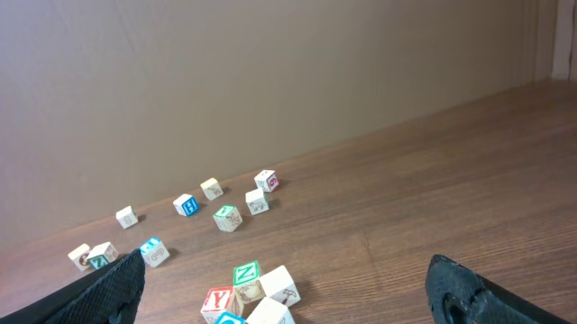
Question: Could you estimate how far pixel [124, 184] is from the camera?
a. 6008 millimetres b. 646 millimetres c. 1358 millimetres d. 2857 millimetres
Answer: b

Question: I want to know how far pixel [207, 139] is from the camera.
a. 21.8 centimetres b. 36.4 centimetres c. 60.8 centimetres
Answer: c

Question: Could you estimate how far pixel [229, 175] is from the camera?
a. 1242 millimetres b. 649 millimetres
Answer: b

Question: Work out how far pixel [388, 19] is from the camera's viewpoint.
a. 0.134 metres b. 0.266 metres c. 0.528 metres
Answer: c

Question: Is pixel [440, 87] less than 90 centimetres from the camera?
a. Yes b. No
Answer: a

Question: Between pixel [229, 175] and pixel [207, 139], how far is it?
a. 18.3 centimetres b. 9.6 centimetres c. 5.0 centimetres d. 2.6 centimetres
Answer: b

